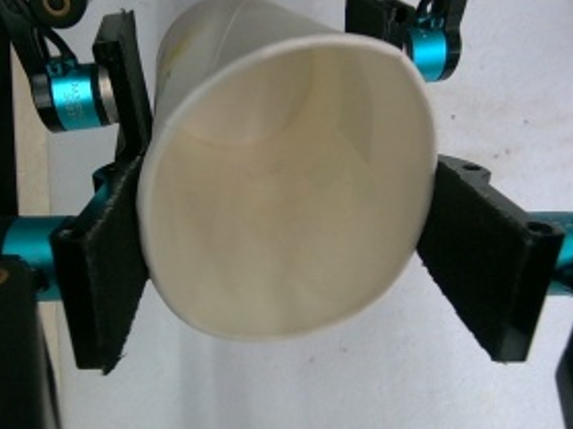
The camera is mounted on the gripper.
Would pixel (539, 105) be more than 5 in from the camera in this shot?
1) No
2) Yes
2

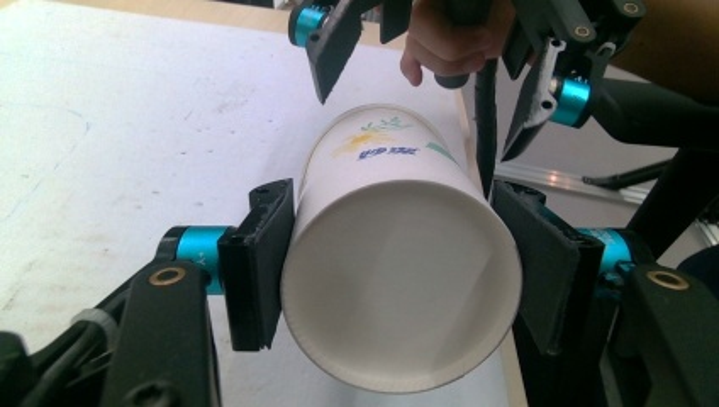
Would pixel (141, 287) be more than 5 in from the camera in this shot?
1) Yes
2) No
2

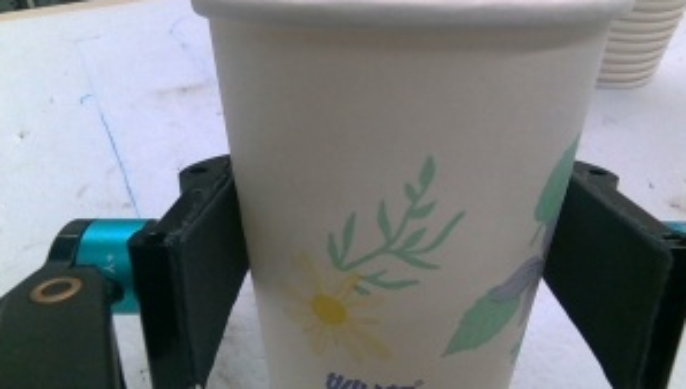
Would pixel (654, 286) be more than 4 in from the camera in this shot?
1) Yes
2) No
2

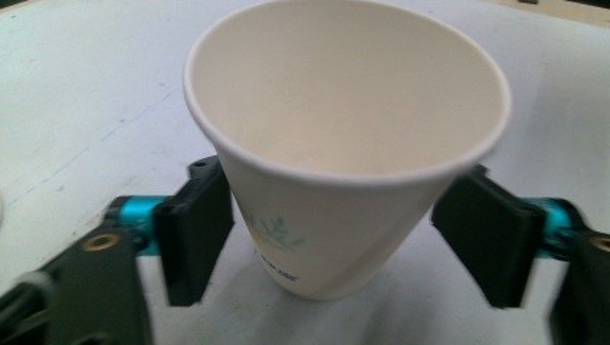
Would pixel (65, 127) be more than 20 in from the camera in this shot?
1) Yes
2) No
2

